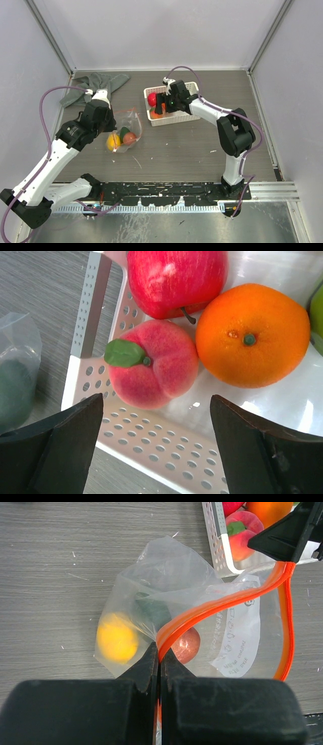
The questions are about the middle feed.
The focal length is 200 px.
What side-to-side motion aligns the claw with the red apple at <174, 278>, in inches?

Right 0.5 in.

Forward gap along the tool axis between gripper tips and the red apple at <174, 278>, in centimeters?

About 5.1 cm.

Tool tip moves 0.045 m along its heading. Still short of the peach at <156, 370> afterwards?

No.

